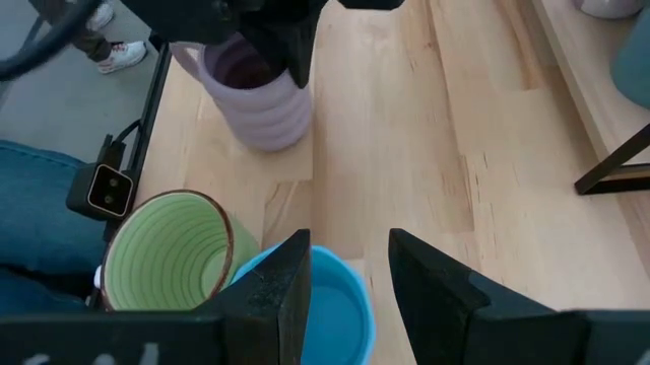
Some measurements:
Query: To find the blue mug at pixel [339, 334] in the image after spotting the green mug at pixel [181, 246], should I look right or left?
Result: right
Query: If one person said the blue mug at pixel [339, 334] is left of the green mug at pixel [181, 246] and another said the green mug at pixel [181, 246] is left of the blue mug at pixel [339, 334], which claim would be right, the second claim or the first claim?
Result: the second claim
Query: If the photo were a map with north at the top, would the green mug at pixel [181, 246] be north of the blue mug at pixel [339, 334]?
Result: yes
